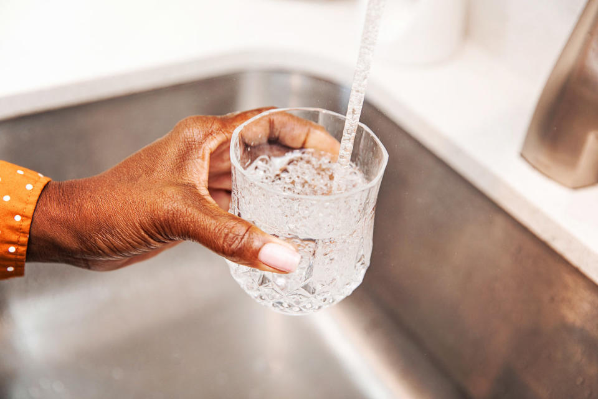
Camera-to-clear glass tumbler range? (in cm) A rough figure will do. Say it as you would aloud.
Forty-one centimetres

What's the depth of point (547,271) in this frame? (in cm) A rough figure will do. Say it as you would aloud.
Fifty-one centimetres

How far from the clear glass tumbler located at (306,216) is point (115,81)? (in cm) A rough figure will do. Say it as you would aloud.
Twenty-six centimetres

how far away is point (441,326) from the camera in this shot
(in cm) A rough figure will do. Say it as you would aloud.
Fifty-eight centimetres

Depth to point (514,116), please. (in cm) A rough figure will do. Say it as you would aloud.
Sixty centimetres

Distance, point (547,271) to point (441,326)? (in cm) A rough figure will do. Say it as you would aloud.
Ten centimetres

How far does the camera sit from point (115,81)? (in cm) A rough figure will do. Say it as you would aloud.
Sixty-one centimetres

